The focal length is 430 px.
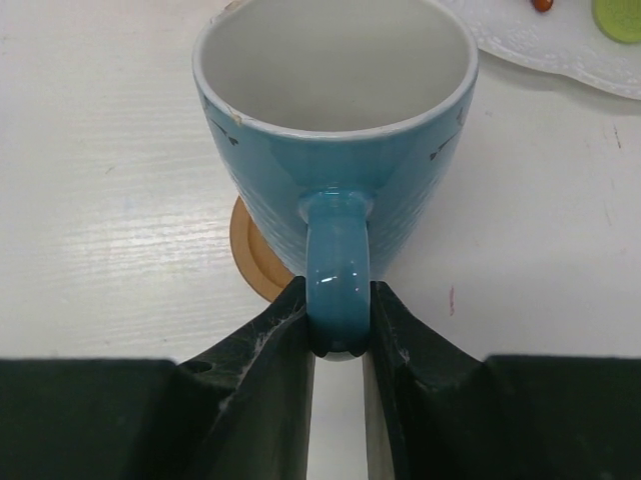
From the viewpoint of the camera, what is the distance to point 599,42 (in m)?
0.252

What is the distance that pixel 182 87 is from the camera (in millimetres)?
252

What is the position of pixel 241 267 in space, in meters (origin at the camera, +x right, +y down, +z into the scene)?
(-0.043, 0.015, 0.241)

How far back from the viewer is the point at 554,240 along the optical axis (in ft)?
0.808

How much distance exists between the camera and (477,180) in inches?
9.81

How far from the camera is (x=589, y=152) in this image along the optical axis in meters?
0.251

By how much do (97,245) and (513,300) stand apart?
236mm

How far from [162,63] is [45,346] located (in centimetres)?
16.9

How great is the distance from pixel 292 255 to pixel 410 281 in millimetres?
105

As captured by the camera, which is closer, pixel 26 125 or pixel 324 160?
pixel 324 160

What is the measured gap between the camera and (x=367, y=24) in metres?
0.158

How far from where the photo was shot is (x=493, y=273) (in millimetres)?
245

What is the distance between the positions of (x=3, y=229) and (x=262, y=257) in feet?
0.466

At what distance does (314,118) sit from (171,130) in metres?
0.116

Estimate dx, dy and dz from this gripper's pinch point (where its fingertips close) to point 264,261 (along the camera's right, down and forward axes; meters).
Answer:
(-0.037, -0.006, 0.091)

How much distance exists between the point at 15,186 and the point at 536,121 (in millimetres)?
301

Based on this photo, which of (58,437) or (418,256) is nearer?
(58,437)

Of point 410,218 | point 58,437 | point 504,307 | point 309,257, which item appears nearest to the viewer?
point 58,437

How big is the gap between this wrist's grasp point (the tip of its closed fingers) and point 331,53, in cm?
8.9

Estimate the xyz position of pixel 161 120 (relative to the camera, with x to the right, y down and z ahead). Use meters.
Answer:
(-0.090, -0.068, 0.250)

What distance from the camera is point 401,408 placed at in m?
0.070

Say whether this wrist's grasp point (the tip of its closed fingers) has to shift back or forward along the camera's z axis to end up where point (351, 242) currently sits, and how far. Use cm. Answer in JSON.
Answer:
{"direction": "back", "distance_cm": 3.1}

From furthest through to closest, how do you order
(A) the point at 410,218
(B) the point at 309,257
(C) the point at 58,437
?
(A) the point at 410,218, (B) the point at 309,257, (C) the point at 58,437

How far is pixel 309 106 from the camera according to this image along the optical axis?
168mm

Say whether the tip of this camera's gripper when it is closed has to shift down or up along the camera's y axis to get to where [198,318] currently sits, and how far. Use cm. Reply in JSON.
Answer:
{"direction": "down", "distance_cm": 2.5}

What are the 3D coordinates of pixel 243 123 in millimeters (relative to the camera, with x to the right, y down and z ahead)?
(-21, -33, 122)
